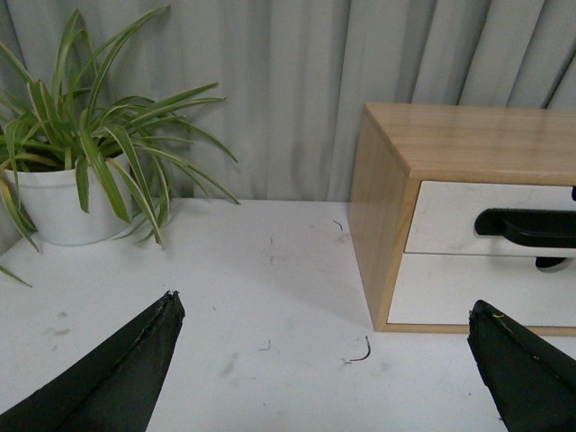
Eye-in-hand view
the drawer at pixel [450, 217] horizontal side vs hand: right
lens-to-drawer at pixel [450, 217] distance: 340 millimeters
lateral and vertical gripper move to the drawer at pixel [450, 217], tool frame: right by 146 millimeters; down by 98 millimeters
